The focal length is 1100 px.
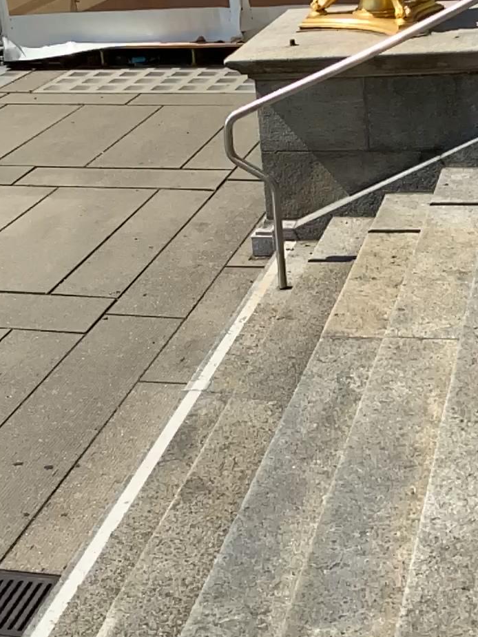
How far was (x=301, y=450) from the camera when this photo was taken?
3.66 metres

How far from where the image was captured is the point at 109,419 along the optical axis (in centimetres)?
456

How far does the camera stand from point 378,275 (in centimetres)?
486

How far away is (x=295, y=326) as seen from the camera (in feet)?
15.5

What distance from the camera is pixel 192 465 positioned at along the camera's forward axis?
3.91 meters

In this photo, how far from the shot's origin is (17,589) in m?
3.70

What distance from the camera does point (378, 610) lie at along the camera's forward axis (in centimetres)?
265

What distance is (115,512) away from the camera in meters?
3.83

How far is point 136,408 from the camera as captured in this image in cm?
457

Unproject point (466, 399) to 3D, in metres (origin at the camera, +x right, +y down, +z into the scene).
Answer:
(0.69, 0.24, 3.32)
